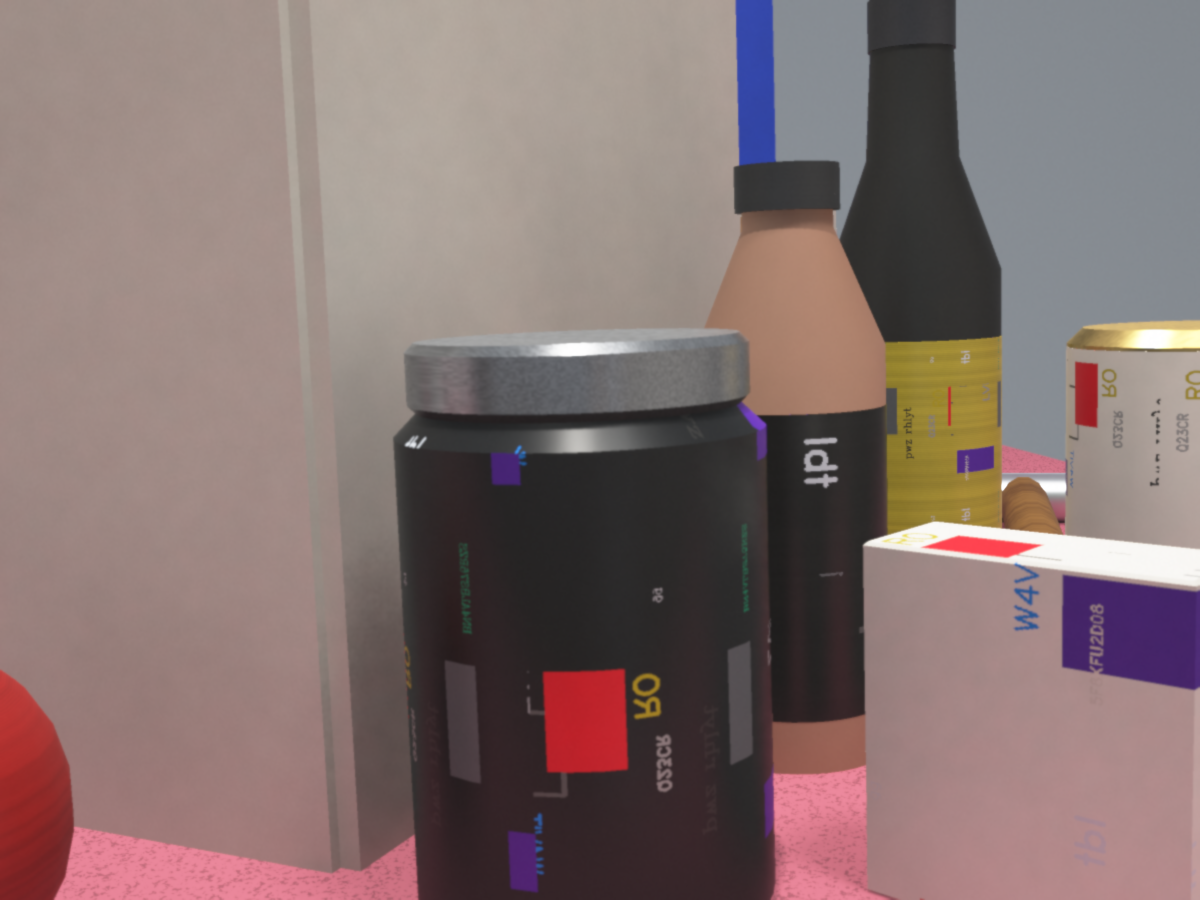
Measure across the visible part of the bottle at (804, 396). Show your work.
Physical size ≈ 17.1 cm
Endpoints: (768, 162), (861, 766)
Apparent size = √((861 − 768)² + (766 − 162)²) = 611 px
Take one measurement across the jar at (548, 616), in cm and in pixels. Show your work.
Physical size ≈ 7.6 cm
Endpoints: (403, 620), (769, 612)
Apparent size = √((769 − 403)² + (620 − 612)²) = 366 px
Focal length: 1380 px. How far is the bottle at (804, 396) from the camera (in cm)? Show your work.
Distance = focal length × physical size ÷ apparent size = 1380 × 17.1 ÷ 611 = 38.6 cm
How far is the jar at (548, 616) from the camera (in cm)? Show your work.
Distance = focal length × physical size ÷ apparent size = 1380 × 7.6 ÷ 366 = 28.7 cm
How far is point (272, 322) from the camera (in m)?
0.320
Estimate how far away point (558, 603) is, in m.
0.263
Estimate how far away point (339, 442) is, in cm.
32.2
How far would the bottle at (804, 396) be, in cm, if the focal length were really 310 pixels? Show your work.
Distance = focal length × physical size ÷ apparent size = 310 × 17.1 ÷ 611 = 8.7 cm
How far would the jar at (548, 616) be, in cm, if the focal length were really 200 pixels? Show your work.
Distance = focal length × physical size ÷ apparent size = 200 × 7.6 ÷ 366 = 4.2 cm
